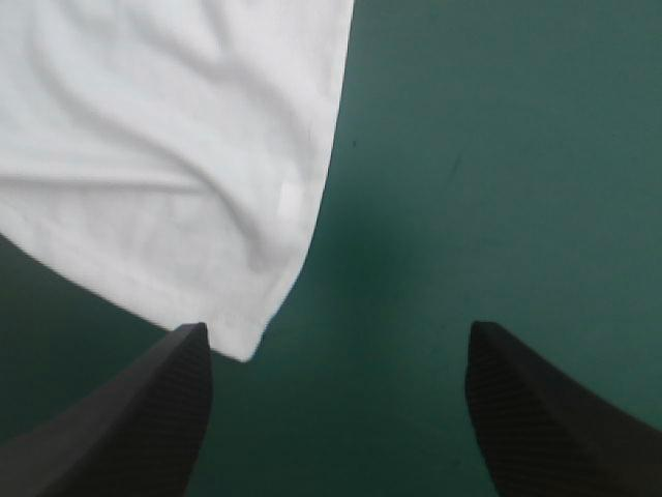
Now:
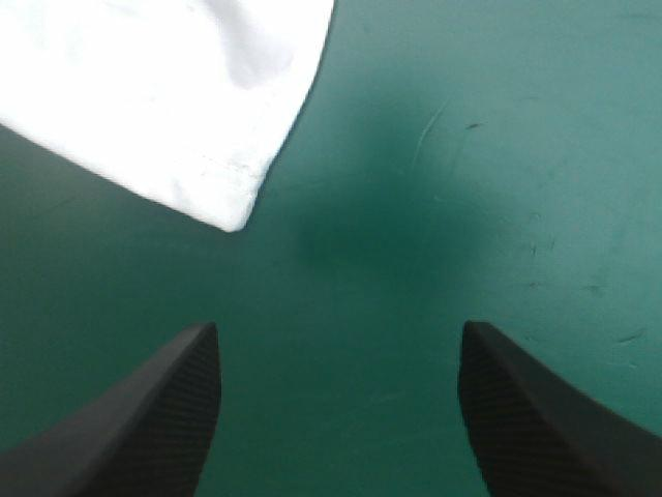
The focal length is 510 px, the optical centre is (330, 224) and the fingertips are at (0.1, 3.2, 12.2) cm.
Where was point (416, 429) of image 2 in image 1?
out of view
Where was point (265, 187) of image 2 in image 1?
[267, 332]
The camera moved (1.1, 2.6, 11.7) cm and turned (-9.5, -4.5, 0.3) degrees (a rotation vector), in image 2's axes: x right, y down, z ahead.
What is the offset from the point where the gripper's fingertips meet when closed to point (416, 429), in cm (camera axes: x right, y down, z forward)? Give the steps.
In image 1: out of view, so can't triangulate
Estimated depth: about 19.8 cm
Right of the camera = (x - centre x) * depth / focal length = (416 - 330) * 19.8 / 510 = 3.3 cm
Down from the camera = (y - centre y) * depth / focal length = (429 - 224) * 19.8 / 510 = 8.0 cm
From the fingertips = (right, down, depth) - fingertips = (3.3, 8.0, 19.8) - (0.1, 3.2, 12.2) = (3.2, 4.8, 7.6) cm
If I closed now, would that point be between the fingertips? no
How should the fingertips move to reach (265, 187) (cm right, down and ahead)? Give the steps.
In image 1: (267, 332)
Lens distortion: small
With the camera's turn undone = (267, 332) rotated by (9.5, 4.5, -0.3) degrees = (309, 246)
Parallax in y = 246 - 187 = 59 px
Pixels from centre = 246 - 224 = 22 px
Depth = (focal length * move down - pixels from centre * move ahead) / parallax = (510 * 2.6 - 22 * 11.7) / 59 = (1326 - 257.4) / 59 = 1068.6 / 59 = 18.1 cm
Right of the camera = (x - centre x) * depth / focal length = (265 - 330) * 18.1 / 510 = -2.3 cm
Down from the camera = (y - centre y) * depth / focal length = (187 - 224) * 18.1 / 510 = -1.3 cm
From the fingertips = (right, down, depth) - fingertips = (-2.3, -1.3, 18.1) - (0.1, 3.2, 12.2) = (-2.4, -4.5, 5.9) cm
If I closed now, would that point be between the fingertips? no
